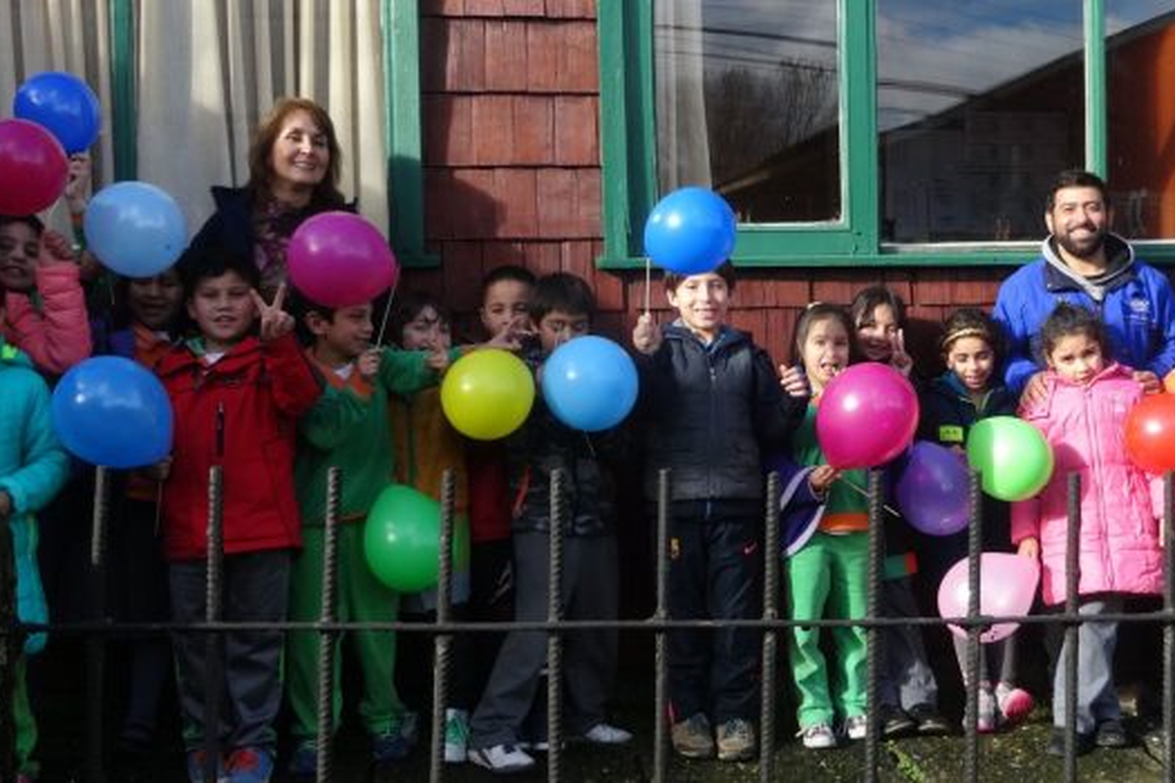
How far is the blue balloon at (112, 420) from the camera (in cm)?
426.6
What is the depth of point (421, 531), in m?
4.773
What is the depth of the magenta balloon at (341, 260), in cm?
476.6
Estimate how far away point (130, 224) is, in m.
4.770
